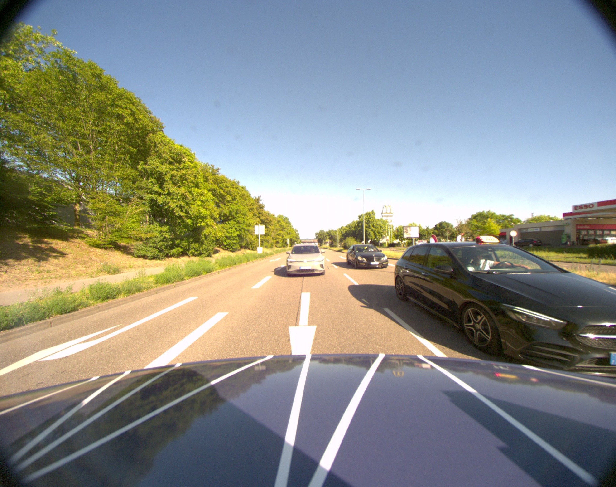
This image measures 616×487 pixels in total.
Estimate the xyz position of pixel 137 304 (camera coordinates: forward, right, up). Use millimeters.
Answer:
(6748, -5359, -1830)

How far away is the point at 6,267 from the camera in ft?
27.2

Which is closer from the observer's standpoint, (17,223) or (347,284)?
(347,284)

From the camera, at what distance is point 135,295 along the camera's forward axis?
273 inches

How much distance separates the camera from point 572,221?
34.3 meters

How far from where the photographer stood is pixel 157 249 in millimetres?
14693

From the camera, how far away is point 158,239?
584 inches

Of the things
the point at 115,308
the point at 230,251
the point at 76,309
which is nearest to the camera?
the point at 76,309

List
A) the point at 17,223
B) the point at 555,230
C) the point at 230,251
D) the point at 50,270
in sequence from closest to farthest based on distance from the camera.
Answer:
1. the point at 50,270
2. the point at 17,223
3. the point at 230,251
4. the point at 555,230

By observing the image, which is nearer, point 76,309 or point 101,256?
point 76,309

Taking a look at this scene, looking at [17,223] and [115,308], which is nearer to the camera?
[115,308]

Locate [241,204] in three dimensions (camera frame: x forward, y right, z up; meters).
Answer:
(31.12, -9.72, 5.98)

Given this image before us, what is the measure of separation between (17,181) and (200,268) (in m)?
9.19

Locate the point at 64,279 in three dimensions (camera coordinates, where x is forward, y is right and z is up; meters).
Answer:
(8.87, -10.05, -1.36)

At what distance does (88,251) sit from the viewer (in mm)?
12171

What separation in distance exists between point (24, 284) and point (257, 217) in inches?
1342

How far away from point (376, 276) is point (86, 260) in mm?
14931

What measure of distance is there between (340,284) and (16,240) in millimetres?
15192

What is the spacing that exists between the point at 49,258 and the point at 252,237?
1101 inches

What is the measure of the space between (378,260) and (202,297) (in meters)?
9.33

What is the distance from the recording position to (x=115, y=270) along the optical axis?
1082cm

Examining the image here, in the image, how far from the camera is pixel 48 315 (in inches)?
184

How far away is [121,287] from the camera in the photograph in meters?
7.82
